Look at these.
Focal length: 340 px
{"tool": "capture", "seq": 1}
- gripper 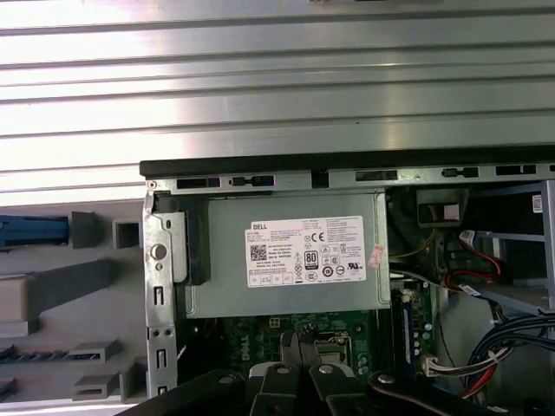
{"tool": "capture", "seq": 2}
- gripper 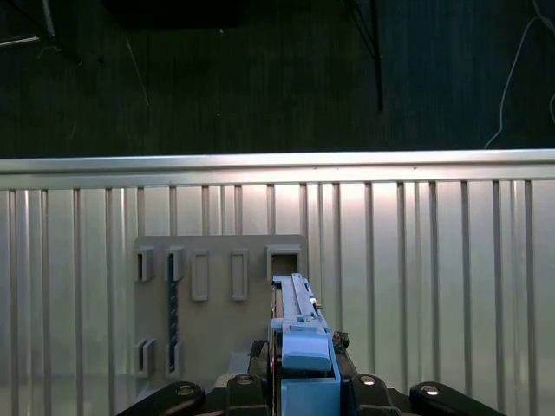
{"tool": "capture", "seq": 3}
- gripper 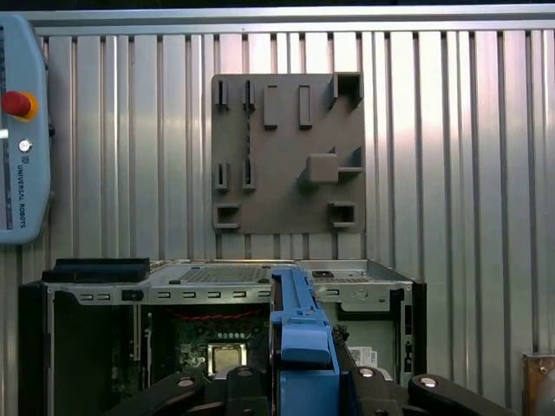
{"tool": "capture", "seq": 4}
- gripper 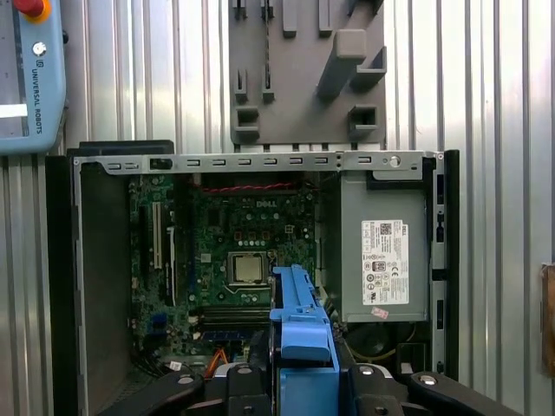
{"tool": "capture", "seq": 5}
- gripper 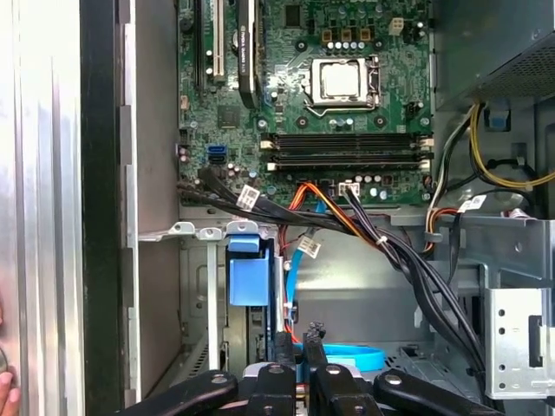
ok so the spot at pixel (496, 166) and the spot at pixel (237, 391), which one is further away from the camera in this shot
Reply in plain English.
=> I think the spot at pixel (496, 166).
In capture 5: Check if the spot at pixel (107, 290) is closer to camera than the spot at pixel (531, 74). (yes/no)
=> Yes.
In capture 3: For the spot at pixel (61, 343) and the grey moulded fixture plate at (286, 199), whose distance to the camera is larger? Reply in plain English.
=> I think the grey moulded fixture plate at (286, 199).
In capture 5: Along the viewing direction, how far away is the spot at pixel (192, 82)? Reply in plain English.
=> The camera is 33.2 cm from the spot at pixel (192, 82).
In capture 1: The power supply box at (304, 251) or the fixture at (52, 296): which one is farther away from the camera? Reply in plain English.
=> The fixture, I'd say.
